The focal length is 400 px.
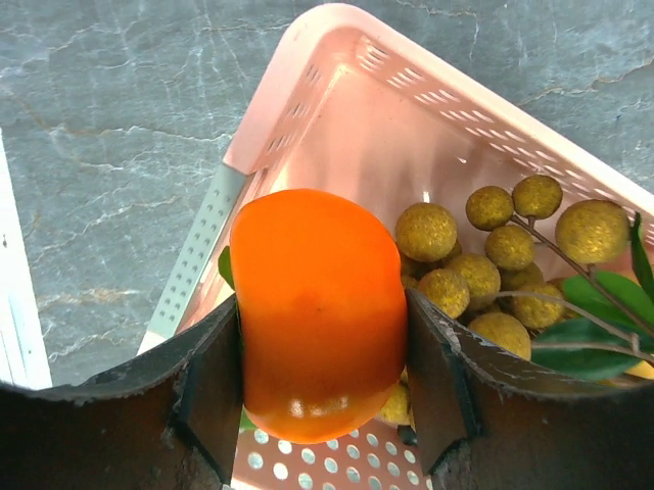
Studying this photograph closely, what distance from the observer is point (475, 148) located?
0.701 ft

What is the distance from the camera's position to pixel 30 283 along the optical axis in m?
0.250

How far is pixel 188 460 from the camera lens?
7.9 centimetres

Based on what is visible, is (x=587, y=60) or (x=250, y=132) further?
(x=587, y=60)

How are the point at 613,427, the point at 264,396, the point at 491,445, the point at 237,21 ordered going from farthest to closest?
the point at 237,21 > the point at 264,396 > the point at 491,445 > the point at 613,427

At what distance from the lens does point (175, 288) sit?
157 mm

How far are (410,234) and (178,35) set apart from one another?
15.3cm

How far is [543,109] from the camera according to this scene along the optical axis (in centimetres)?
20.9

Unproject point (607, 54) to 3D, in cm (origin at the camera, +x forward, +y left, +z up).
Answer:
(20.0, -13.9, 9.6)

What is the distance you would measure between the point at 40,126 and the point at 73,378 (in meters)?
0.171

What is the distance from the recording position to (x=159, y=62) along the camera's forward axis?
0.204 meters

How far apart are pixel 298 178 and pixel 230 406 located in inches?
5.45

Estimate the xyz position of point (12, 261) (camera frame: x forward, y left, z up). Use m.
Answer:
(0.245, 0.200, -0.011)

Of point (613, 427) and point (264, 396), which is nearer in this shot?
point (613, 427)

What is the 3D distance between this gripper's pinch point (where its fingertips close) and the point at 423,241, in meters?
0.054

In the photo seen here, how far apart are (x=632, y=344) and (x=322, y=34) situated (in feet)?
0.516

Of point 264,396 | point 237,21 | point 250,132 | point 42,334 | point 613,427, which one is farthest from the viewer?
point 42,334

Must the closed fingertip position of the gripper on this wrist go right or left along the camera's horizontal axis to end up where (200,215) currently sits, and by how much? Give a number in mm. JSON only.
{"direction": "left", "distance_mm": 47}

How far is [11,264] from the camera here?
0.246m

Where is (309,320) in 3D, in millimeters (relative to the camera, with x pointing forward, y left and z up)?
(111, 7, -21)

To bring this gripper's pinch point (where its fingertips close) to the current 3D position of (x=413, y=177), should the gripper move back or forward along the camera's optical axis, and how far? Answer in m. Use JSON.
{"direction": "forward", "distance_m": 0.071}

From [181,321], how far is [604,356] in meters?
0.169

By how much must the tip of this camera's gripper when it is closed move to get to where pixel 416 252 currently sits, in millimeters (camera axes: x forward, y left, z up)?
(30, -40, 15)

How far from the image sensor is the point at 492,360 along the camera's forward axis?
0.269 feet

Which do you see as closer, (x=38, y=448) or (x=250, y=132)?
(x=38, y=448)

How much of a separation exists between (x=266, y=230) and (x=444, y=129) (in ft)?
0.427

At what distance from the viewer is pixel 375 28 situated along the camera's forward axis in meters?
0.124
